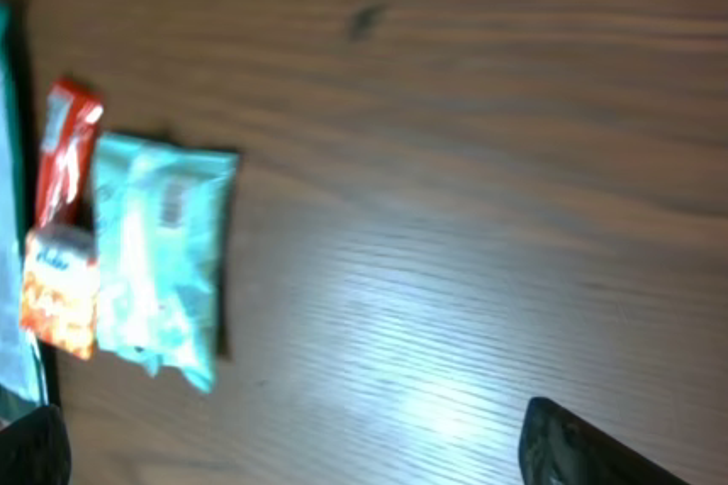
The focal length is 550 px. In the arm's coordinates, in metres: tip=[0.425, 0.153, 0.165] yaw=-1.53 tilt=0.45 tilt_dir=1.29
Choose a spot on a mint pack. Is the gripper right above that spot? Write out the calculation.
Mint pack: pixel (160, 251)
Where the gripper would land: (450, 226)
Offset right in the image ≈ -0.143 m
Offset up in the image ≈ -0.023 m
Image right, in the arm's axes = (cos(yaw), sin(yaw)) = (cos(-1.53), sin(-1.53)) = (0.041, -0.999)
Image up, in the arm's axes = (-sin(yaw), cos(yaw)) = (0.999, 0.041)
Move = offset right × image right + offset up × image up = -0.143 × (0.041, -0.999) + (-0.023) × (0.999, 0.041) = (-0.029, 0.142) m
Target = tip + move = (0.425, 0.153) + (-0.029, 0.142) = (0.396, 0.295) m
Length of the move = √((-0.029)² + 0.142²) = 0.145 m
Lined up (within 0.02 m)? 0.145 ≥ 0.02, so no
